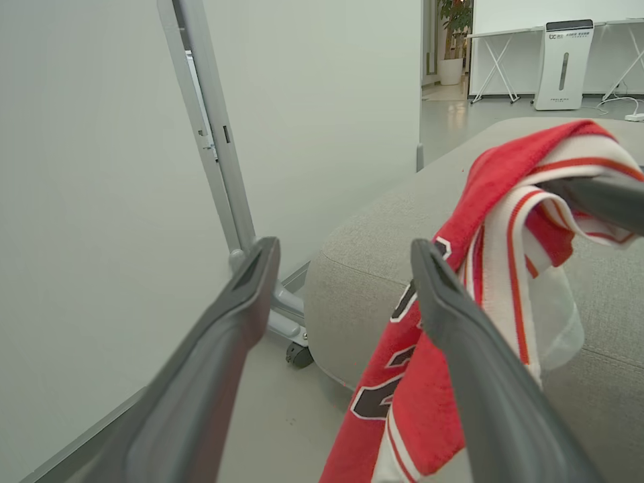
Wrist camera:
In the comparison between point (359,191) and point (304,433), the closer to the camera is point (304,433).
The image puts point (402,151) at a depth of 1.293 meters.
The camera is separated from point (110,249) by 0.552 meters.
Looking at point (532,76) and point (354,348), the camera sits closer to point (354,348).
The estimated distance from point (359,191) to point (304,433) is 0.737 meters.
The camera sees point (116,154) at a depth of 0.530 meters.
